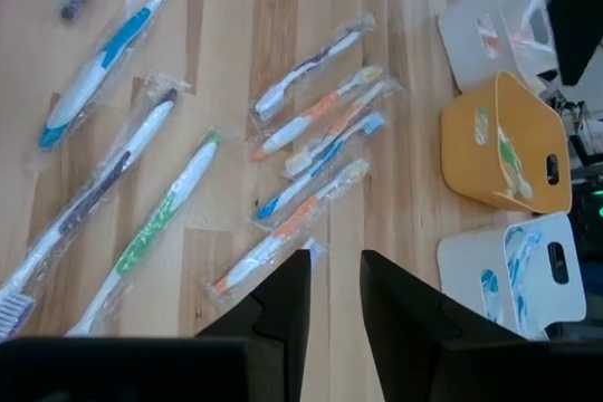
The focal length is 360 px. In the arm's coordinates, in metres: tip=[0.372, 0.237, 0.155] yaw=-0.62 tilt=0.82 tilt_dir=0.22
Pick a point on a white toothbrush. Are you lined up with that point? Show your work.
White toothbrush: pixel (5, 314)
Going straight down, the gripper lands at: (174, 273)
Offset right in the picture: about -0.086 m
Offset up in the picture: about -0.023 m
Picture right, in the arm's axes = (cos(yaw), sin(yaw)) = (cos(-0.62), sin(-0.62)) = (0.814, -0.581)
Picture up, in the arm's axes = (-sin(yaw), cos(yaw)) = (0.581, 0.814)
Move = offset right * picture right + offset up * picture up = -0.086 * (0.814, -0.581) + (-0.023) * (0.581, 0.814) = (-0.083, 0.031) m
Goal = tip + move = (0.372, 0.237) + (-0.083, 0.031) = (0.289, 0.268) m
Distance to move = sqrt((-0.083)^2 + 0.031^2) = 0.089 m
Lined up (within 0.02 m)? 0.089 >= 0.02, so no
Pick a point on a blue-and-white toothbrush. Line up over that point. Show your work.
Blue-and-white toothbrush: pixel (372, 122)
Going straight down, the gripper lands at: (174, 273)
Offset right in the picture: about 0.181 m
Offset up in the picture: about 0.151 m
Picture right, in the arm's axes = (cos(yaw), sin(yaw)) = (cos(-0.62), sin(-0.62)) = (0.814, -0.581)
Picture up, in the arm's axes = (-sin(yaw), cos(yaw)) = (0.581, 0.814)
Move = offset right * picture right + offset up * picture up = 0.181 * (0.814, -0.581) + 0.151 * (0.581, 0.814) = (0.235, 0.018) m
Goal = tip + move = (0.372, 0.237) + (0.235, 0.018) = (0.607, 0.255) m
Distance to move = sqrt(0.235^2 + 0.018^2) = 0.236 m
Lined up before moving (within 0.02 m)? 0.236 >= 0.02, so no
